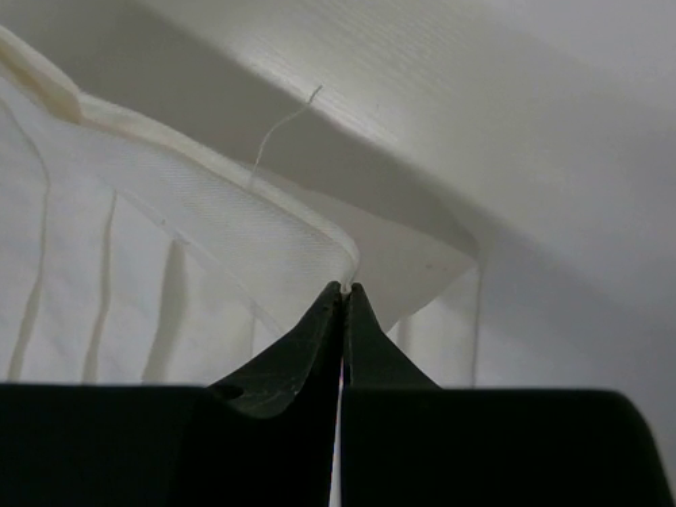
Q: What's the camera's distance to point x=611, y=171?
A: Approximately 10 inches
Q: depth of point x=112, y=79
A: Approximately 13 inches
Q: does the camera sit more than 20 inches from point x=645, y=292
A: No
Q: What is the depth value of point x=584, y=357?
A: Approximately 11 inches
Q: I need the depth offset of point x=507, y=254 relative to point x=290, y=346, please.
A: Approximately 7 inches
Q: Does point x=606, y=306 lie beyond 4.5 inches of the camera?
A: Yes
